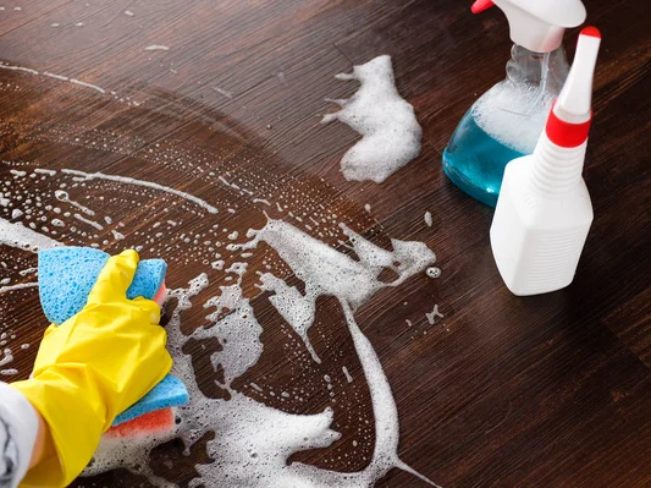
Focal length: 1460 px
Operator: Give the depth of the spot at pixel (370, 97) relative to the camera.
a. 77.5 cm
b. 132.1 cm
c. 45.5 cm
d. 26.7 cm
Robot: b. 132.1 cm
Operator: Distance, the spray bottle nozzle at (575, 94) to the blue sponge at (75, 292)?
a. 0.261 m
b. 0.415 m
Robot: b. 0.415 m
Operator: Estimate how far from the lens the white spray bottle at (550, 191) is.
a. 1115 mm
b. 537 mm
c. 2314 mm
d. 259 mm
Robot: a. 1115 mm
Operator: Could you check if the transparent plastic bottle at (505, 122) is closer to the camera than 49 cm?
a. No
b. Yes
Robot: a. No
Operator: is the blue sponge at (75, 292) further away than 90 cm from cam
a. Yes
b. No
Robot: a. Yes
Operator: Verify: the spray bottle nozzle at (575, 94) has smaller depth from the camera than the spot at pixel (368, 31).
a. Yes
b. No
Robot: a. Yes
